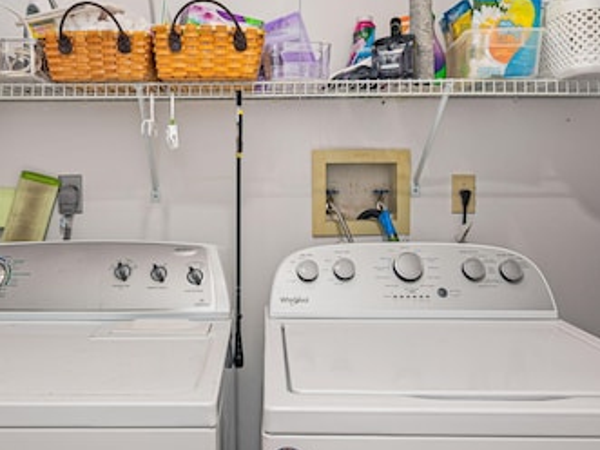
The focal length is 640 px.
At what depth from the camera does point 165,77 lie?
5.11 ft

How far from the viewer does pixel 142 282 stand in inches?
64.3

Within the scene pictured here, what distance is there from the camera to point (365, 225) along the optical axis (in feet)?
6.48

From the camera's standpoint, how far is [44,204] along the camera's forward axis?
1.90 metres

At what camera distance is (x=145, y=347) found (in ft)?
4.46

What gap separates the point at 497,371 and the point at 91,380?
74 centimetres

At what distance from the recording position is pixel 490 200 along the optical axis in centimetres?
202

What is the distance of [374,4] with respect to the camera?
77.3 inches

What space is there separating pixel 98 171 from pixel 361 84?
0.84 m

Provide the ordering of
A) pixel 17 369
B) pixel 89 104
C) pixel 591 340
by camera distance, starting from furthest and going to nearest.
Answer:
pixel 89 104 > pixel 591 340 > pixel 17 369

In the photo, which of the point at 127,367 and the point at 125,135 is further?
the point at 125,135

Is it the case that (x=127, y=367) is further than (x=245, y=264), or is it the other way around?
(x=245, y=264)

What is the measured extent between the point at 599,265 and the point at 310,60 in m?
1.10

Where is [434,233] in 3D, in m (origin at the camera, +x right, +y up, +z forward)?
(0.40, -0.02, 2.00)

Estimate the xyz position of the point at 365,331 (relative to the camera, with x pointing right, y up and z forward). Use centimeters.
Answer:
(15, -25, 152)

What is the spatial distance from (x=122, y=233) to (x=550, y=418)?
1309 mm

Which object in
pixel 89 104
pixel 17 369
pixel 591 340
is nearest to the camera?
pixel 17 369

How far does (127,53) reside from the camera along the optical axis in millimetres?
1540

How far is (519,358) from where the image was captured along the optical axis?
134cm

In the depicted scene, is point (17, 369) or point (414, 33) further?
point (414, 33)

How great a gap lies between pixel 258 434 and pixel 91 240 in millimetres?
796

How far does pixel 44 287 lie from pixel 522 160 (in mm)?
1444

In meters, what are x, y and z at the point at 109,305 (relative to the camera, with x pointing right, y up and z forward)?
(-0.48, -0.20, 1.60)
